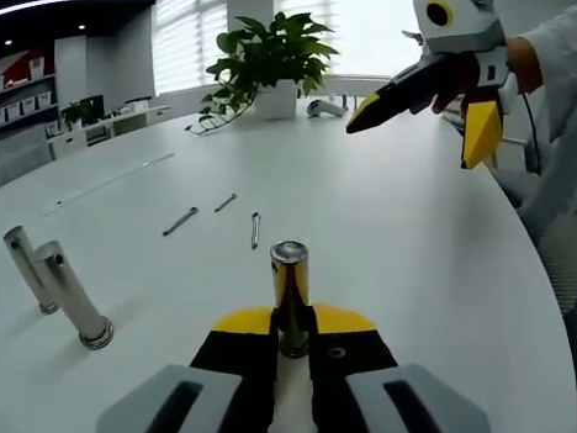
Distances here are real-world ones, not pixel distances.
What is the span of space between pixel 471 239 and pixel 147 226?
11.97 inches

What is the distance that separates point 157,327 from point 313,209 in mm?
176

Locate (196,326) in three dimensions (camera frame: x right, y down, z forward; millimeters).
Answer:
(-52, 64, 135)

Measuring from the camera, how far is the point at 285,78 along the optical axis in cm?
69.0

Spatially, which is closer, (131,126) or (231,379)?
(231,379)

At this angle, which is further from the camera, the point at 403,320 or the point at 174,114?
the point at 174,114

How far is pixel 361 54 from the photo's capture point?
1935 mm

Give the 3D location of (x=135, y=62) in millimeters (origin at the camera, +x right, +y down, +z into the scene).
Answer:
(-2727, -2634, 3393)

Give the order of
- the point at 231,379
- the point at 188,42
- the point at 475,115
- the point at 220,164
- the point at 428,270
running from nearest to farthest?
the point at 231,379 → the point at 475,115 → the point at 428,270 → the point at 220,164 → the point at 188,42

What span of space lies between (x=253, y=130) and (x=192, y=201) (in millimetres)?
431

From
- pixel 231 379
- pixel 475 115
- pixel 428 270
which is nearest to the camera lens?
pixel 231 379

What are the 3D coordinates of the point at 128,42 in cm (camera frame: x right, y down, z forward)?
(-294.5, -307.7, 328.0)

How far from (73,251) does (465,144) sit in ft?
1.095

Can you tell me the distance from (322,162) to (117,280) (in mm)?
310

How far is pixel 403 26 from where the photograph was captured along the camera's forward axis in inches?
64.24

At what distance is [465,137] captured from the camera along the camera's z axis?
12.3 centimetres

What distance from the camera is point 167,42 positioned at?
2.950 metres

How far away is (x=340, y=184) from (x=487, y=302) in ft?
0.696

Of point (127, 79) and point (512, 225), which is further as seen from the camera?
point (127, 79)

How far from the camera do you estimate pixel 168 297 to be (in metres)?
0.153

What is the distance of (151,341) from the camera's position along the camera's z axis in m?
0.122

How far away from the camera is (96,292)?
15.0 centimetres

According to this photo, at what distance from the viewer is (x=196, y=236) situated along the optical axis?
0.716ft
